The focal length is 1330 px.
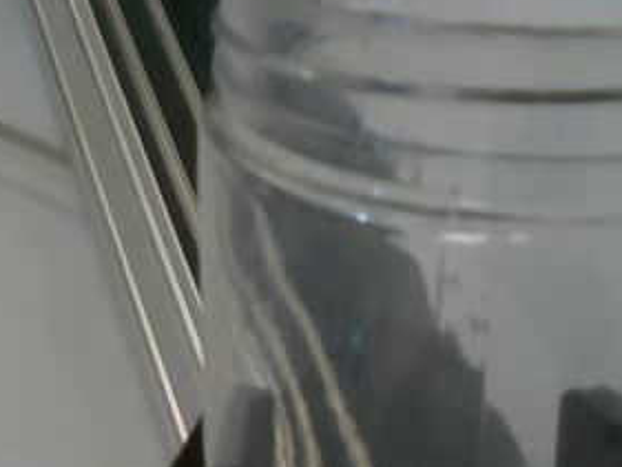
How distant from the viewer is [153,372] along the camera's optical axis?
598mm

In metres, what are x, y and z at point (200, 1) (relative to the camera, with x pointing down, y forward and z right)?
(-0.141, 0.803, -0.066)

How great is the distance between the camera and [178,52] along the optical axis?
701 millimetres

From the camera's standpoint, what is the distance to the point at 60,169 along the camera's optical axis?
27.71 inches

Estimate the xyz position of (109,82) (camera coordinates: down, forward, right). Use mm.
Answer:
(-76, 662, -100)

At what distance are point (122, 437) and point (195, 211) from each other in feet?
0.36

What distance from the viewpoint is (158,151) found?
63.4 cm

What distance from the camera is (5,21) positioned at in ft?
2.57

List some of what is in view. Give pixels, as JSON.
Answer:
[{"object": "clear jar", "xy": [516, 255]}]

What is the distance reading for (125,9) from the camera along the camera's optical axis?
71.1cm

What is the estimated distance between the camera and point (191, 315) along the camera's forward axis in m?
0.58

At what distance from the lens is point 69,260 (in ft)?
2.20
